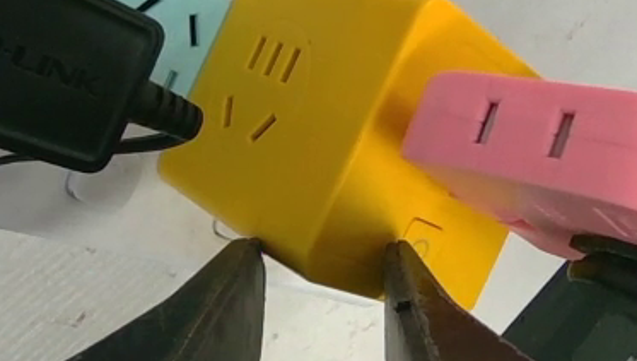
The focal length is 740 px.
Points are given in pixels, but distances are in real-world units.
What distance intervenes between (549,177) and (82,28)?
2.68 inches

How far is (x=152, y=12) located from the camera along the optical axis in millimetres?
160

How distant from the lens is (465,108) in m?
0.117

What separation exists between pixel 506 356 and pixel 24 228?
14.4 centimetres

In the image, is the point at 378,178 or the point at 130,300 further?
the point at 130,300

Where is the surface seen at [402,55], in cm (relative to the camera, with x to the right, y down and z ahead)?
(1.5, -2.3, 13.4)

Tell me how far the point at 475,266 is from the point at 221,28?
7.8cm

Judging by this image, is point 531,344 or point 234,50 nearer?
point 234,50

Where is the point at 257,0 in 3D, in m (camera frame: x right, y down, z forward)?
(-0.013, -0.039, 0.163)

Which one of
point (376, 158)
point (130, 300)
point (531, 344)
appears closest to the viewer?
point (376, 158)

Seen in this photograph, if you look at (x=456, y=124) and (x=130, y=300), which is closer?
(x=456, y=124)

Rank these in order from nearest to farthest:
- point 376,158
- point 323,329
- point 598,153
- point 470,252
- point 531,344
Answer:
point 598,153 → point 376,158 → point 470,252 → point 323,329 → point 531,344

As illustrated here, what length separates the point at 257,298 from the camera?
5.24 inches

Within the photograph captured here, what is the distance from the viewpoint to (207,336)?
94 millimetres

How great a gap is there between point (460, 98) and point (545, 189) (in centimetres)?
2.1

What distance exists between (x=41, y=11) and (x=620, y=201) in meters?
0.081

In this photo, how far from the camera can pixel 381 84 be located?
5.29 inches

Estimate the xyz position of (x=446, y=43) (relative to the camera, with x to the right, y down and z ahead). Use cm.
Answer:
(2.4, -2.5, 13.6)

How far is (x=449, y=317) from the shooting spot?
10.0 centimetres

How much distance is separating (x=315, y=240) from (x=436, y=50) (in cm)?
4.1

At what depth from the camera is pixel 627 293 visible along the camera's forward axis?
118 millimetres

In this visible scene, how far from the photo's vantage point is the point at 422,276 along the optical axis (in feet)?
0.391

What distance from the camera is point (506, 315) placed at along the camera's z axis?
35.8 cm
